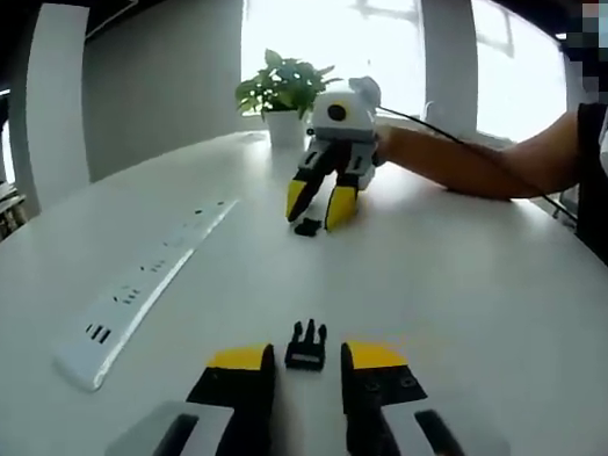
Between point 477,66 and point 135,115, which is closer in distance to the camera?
point 477,66

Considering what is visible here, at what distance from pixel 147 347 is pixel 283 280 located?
0.362ft

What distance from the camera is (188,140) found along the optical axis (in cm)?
222.5

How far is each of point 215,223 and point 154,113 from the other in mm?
2643

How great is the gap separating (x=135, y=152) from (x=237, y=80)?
1.45 meters

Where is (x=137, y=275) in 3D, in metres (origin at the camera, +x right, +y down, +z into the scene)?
(-0.148, 0.042, 0.180)

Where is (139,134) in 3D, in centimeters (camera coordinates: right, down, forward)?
(-183.9, -106.6, 216.6)

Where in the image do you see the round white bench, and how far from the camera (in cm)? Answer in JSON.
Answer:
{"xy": [476, 287], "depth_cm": 16.2}

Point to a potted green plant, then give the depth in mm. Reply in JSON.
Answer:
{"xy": [284, 95], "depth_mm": 694}

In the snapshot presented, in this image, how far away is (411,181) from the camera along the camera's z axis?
1.431ft

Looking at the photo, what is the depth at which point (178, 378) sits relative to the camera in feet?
0.33

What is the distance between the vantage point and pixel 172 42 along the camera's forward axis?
1.73 m

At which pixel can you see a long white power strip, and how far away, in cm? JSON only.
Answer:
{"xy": [139, 292], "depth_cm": 16.1}

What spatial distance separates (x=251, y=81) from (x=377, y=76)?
1716 millimetres

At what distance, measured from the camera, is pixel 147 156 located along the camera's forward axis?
2286 millimetres

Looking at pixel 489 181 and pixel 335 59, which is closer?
pixel 489 181

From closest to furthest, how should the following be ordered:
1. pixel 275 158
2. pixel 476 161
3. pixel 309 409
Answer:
pixel 309 409, pixel 476 161, pixel 275 158

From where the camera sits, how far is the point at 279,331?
0.454 feet

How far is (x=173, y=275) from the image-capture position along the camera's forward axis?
0.18 meters

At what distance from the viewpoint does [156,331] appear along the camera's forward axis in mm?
129
